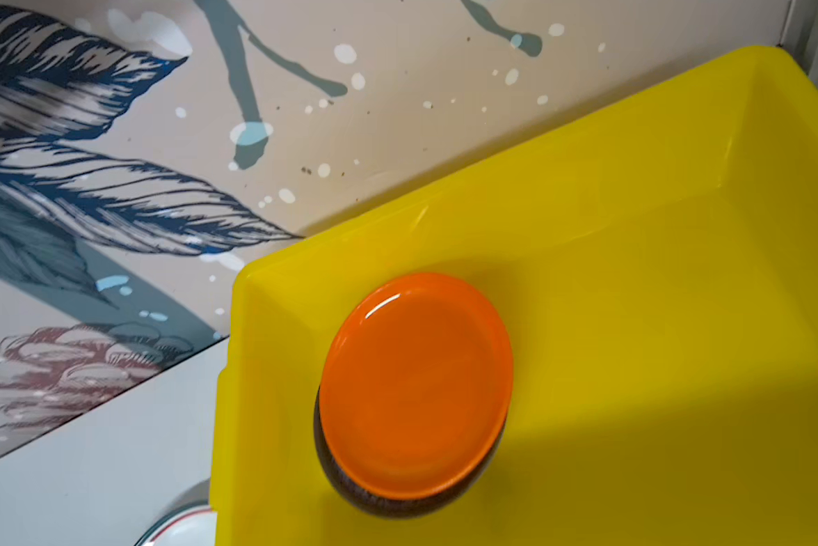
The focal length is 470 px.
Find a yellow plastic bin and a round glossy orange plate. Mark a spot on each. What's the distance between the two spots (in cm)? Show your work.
Yellow plastic bin: pixel (784, 431), depth ≈ 26.0 cm
Round glossy orange plate: pixel (419, 368), depth ≈ 33.8 cm
Offset in the image plane ≈ 20.1 cm
Depth offset = 33.8 - 26.0 = 7.8 cm
Total distance = √(offset in the image plane² + depth offset²) = √(20.1² + 7.8²) = 21.6 cm
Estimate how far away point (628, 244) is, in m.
0.34
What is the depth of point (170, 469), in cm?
44.1
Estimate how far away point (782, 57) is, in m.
0.24
